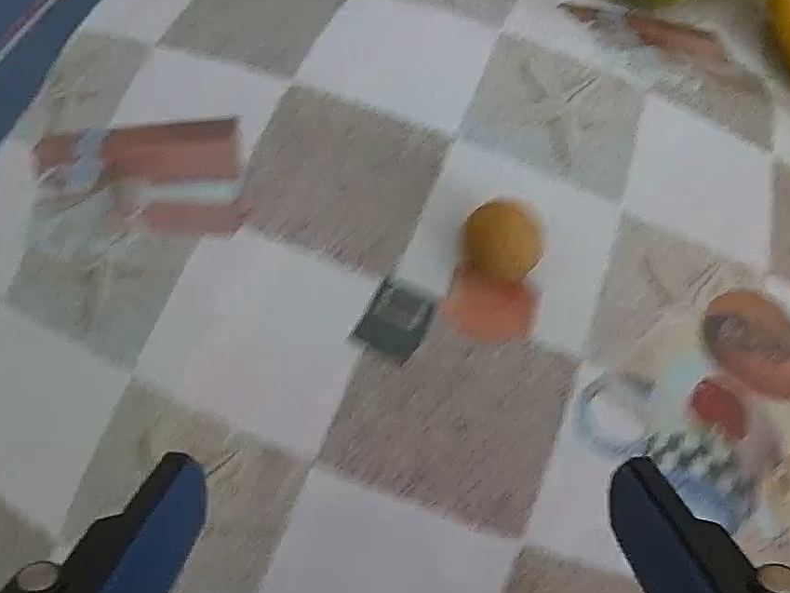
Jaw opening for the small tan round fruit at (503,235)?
2.4 cm
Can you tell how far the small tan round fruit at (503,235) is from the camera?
16.7 cm
